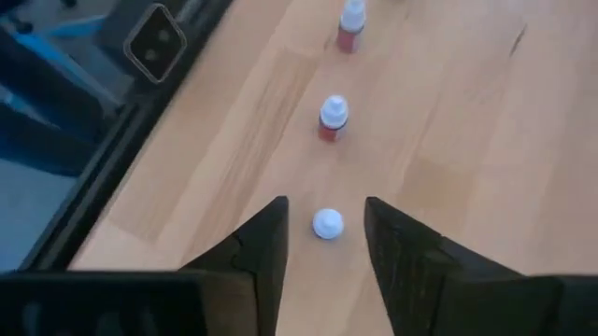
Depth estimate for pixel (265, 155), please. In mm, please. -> 223mm
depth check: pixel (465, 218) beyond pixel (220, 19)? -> Nope
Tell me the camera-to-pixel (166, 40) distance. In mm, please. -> 217mm
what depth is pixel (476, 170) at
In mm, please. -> 212mm
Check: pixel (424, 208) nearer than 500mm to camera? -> Yep
